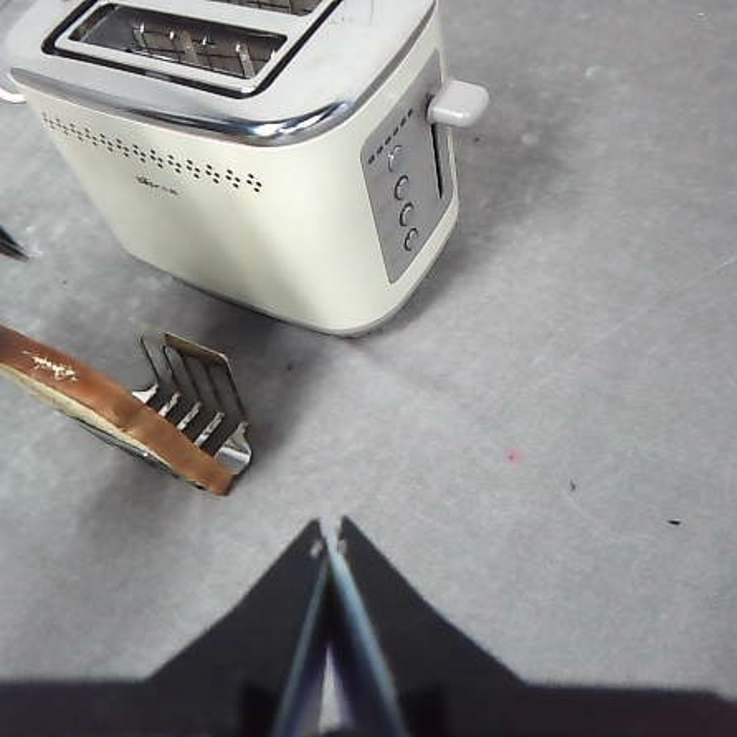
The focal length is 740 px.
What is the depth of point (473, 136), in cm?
57.2
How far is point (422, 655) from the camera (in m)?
0.08
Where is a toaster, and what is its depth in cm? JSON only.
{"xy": [256, 144], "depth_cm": 35.6}
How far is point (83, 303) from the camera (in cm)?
56.7
